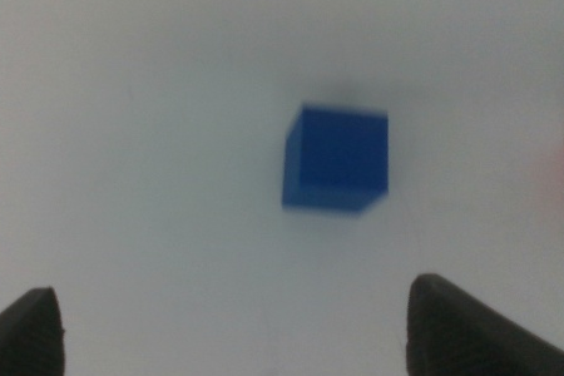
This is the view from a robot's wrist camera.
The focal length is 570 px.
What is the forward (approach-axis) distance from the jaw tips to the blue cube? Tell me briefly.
About 19.1 centimetres, forward only.
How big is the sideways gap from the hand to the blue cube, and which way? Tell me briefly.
From here, 5.8 centimetres right.
